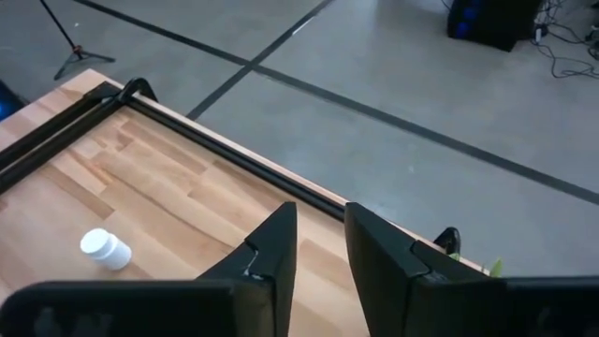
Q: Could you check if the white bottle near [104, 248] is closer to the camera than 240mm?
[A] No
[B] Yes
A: [A] No
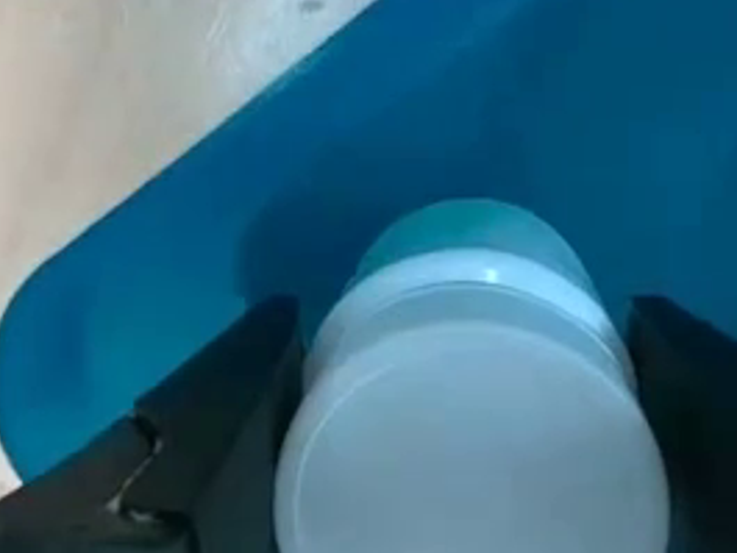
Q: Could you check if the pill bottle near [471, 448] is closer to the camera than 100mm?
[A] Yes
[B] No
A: [A] Yes
